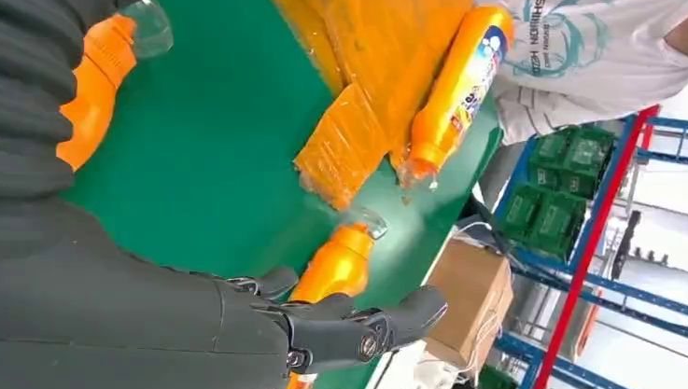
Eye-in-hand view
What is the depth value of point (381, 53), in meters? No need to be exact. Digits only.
0.50
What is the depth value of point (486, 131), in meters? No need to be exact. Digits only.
0.83
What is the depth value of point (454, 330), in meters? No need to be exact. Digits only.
0.75
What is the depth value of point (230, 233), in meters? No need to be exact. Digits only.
0.40
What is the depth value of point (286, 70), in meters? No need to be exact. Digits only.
0.41
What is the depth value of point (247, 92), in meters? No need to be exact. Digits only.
0.38
